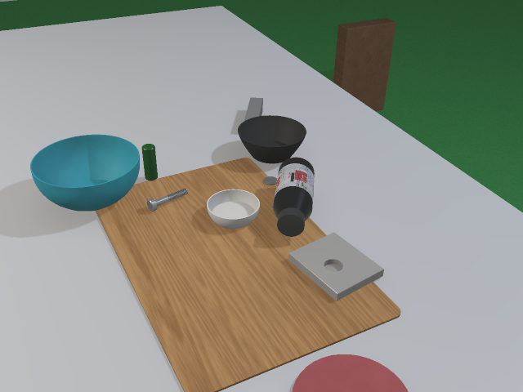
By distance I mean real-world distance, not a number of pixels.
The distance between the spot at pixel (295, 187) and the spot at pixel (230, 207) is 8.7 centimetres.
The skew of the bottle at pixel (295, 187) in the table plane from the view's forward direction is 5 deg.
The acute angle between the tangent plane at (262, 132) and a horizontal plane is 60 deg.
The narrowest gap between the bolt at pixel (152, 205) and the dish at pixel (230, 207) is 3.9 centimetres.
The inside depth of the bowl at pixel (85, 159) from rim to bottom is 5.0 centimetres.
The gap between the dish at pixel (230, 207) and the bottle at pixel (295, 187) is 1.6 centimetres.
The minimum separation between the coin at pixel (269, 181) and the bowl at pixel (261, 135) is 2.9 centimetres.
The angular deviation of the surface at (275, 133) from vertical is 31 deg.
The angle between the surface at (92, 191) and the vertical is 4 deg.
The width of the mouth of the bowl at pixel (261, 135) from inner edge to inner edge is 9.0 centimetres.
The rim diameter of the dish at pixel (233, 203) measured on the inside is 5.9 centimetres.
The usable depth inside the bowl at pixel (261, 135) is 3.1 centimetres.
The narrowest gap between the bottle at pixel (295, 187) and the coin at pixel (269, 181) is 1.2 centimetres.
